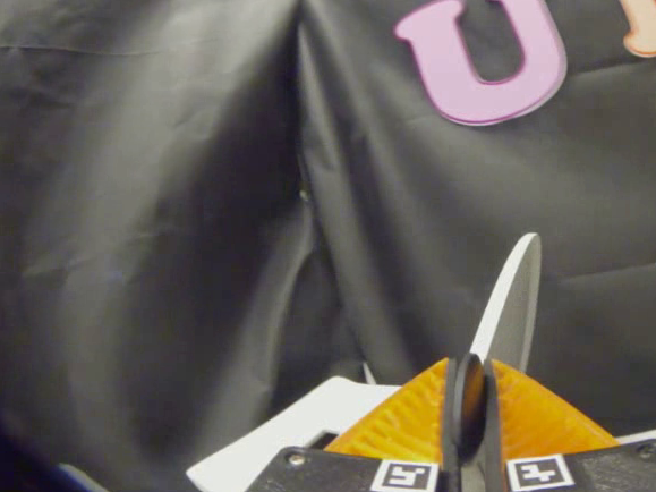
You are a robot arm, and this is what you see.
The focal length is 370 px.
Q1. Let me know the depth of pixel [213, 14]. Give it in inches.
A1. 24.9 inches

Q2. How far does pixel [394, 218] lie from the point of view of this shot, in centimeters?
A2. 59.6 centimeters

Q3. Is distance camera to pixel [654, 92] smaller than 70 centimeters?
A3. yes

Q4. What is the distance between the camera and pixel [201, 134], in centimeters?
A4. 52.5 centimeters

